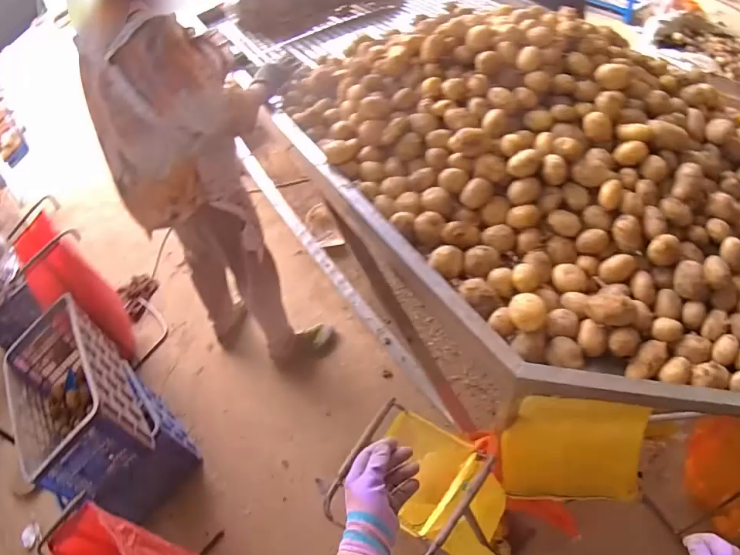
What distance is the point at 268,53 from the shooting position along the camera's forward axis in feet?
4.848

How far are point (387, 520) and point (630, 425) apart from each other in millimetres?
453

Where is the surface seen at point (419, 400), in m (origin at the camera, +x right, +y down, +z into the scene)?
(0.152, 0.387, 1.473)

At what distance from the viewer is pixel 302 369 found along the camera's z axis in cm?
162.1

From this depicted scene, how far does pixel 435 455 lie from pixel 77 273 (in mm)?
1312

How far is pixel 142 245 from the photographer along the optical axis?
7.131 feet

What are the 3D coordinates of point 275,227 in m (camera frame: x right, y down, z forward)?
(-0.441, -0.231, 2.161)

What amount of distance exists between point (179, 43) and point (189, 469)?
1.216 m

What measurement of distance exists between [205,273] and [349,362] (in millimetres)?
582

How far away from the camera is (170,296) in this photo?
6.307ft

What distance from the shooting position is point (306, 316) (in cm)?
173.9

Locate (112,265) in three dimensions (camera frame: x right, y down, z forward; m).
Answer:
(-1.294, -0.092, 2.117)

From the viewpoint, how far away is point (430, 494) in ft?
2.359

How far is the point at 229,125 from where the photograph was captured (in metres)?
1.004

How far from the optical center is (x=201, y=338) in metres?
1.777

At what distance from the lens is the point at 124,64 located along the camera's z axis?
800 mm

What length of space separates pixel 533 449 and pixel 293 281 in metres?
1.314
